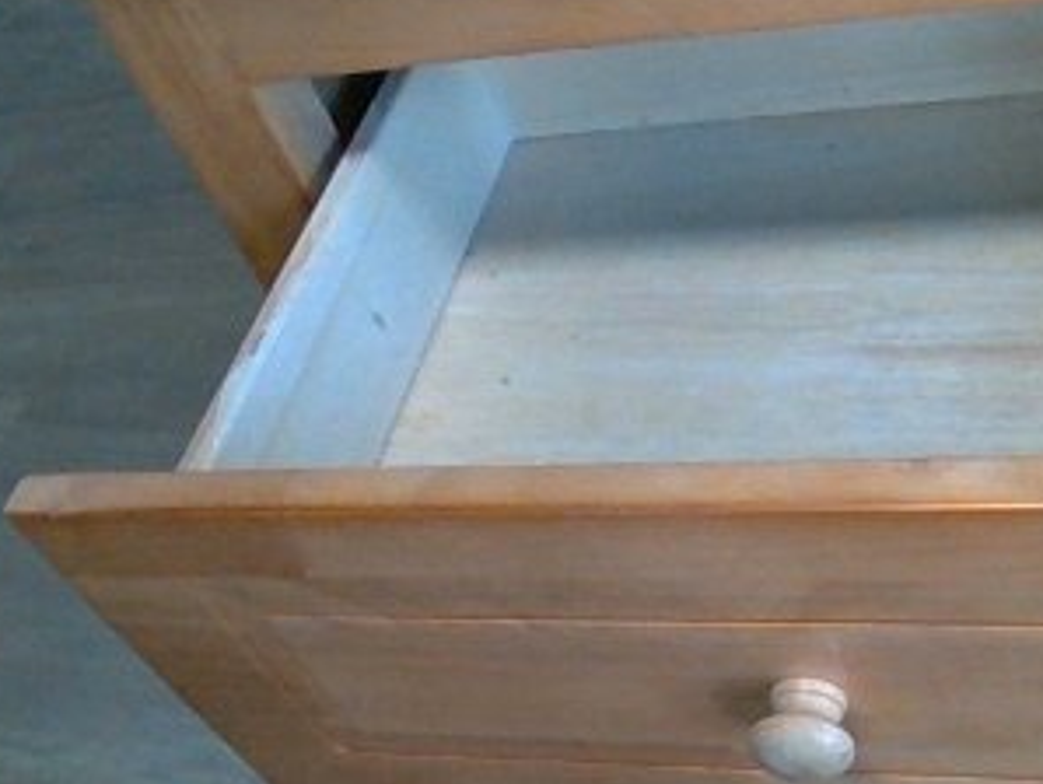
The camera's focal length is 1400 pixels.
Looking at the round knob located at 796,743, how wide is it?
2.1 centimeters
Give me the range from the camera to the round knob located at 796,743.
31.9 centimeters
